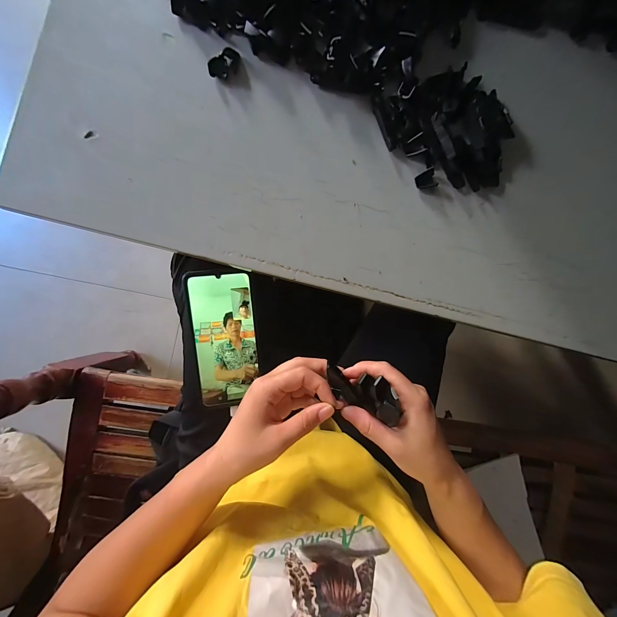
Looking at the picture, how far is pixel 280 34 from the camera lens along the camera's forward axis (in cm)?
29.7

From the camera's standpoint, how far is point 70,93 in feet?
0.918

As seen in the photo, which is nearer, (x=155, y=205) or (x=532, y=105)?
(x=155, y=205)

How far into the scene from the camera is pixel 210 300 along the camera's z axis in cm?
33.7

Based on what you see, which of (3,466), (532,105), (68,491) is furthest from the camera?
(3,466)

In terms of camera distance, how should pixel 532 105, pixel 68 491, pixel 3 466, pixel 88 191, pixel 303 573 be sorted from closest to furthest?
pixel 303 573 < pixel 88 191 < pixel 532 105 < pixel 68 491 < pixel 3 466

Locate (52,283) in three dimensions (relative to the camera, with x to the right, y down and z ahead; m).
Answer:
(-0.768, -0.075, 0.850)

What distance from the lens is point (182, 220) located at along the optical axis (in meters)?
0.290

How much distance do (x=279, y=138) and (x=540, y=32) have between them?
343 mm

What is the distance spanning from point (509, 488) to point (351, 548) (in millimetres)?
502

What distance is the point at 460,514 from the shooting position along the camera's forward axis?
0.251 metres

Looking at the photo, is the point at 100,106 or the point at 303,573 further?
the point at 100,106

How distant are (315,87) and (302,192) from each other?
116 millimetres

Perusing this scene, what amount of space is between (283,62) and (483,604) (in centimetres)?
52.5

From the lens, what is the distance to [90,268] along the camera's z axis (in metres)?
0.865

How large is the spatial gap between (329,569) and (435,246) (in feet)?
1.016

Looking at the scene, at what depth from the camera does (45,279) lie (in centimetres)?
85.0

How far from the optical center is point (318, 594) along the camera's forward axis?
0.642ft

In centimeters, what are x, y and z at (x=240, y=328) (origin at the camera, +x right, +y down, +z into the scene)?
(-8.4, 2.4, 34.8)

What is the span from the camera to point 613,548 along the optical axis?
1.952ft

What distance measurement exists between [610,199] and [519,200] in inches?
4.82

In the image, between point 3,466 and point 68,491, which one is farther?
point 3,466

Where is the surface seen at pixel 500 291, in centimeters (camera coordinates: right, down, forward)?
(21.7, -1.9, 32.0)
